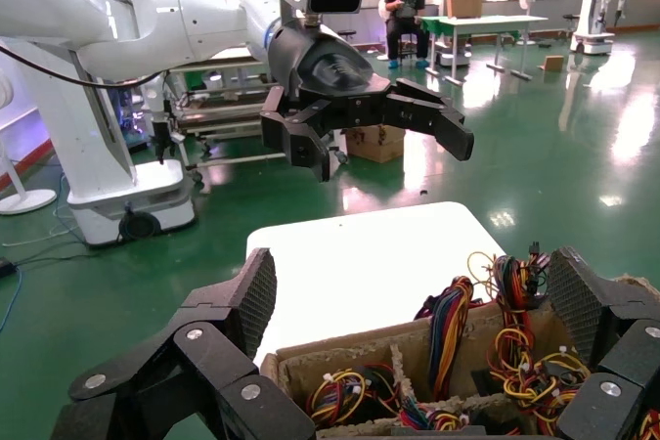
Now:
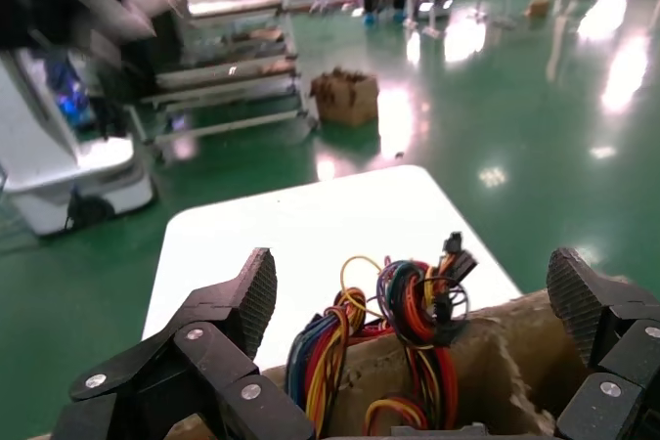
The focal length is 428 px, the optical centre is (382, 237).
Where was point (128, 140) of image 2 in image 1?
[178, 164]
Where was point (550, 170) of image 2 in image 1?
[563, 214]
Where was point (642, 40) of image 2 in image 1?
[651, 98]
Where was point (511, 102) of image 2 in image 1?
[528, 149]
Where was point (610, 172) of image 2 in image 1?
[620, 220]
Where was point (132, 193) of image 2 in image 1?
[177, 212]
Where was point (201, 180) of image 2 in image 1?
[238, 204]
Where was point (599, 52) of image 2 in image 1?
[610, 106]
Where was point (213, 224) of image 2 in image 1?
[286, 240]
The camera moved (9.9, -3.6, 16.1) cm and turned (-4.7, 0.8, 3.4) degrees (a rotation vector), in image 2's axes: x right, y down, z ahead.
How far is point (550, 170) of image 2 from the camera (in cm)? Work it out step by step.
Same point in image 1: (563, 214)
Lens distortion: small
Without the rotation = (563, 214) rotated by (4.7, -0.8, -3.4) degrees = (555, 168)
Parallax in x = 555 − 550 = 5 px, too small to triangulate
Depth by eye ≈ 229.9 cm
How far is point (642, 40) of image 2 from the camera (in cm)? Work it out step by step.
Same point in image 1: (651, 98)
Lens distortion: small
Without the rotation = (651, 98) rotated by (4.7, -0.8, -3.4) degrees = (641, 43)
Parallax in y = 43 − 40 = 3 px, too small to triangulate
Depth by eye ≈ 410.0 cm
